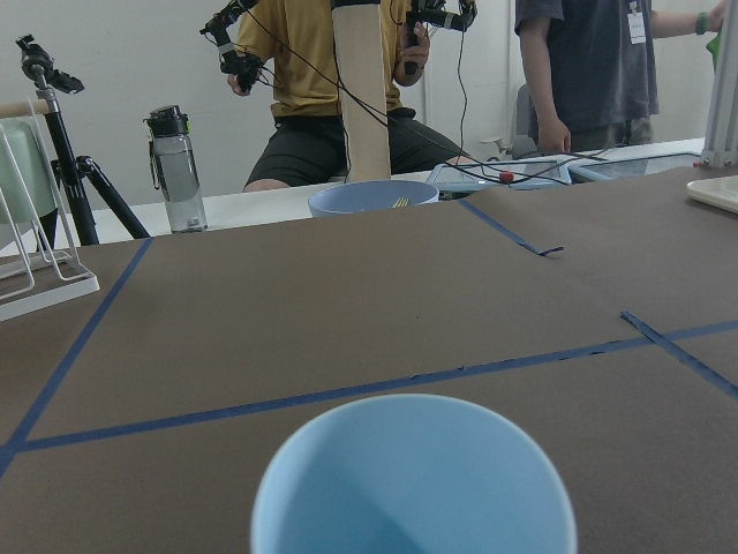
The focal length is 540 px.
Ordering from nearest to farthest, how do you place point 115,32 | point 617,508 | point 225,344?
1. point 617,508
2. point 225,344
3. point 115,32

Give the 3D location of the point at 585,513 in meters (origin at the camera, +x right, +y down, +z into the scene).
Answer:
(0.093, 0.100, 0.231)

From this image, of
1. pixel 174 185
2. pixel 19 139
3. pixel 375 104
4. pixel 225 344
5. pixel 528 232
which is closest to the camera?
pixel 225 344

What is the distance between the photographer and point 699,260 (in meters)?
0.469

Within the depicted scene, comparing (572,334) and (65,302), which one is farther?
(65,302)

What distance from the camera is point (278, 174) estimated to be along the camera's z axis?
1418 millimetres

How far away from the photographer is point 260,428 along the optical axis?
0.303m

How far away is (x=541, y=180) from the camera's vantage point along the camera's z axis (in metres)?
1.073

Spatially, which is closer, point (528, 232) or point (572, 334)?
point (572, 334)

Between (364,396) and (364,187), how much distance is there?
2.004ft

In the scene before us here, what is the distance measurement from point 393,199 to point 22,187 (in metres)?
0.528

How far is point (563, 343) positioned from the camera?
0.361 m

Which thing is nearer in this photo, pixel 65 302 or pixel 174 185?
pixel 65 302

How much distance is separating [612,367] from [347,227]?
378 millimetres

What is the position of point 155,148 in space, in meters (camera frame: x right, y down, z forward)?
(-0.381, -0.234, 0.953)

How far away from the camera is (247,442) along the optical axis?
293 mm

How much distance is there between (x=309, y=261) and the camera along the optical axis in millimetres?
549

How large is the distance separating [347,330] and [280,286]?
114 mm

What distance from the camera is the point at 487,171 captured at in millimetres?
1185

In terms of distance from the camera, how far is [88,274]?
0.526 metres

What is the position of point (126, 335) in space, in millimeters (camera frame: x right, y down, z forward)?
(-193, 44, 426)

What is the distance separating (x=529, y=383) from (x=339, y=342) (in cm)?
13.6

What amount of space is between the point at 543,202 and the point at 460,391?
42.5 centimetres
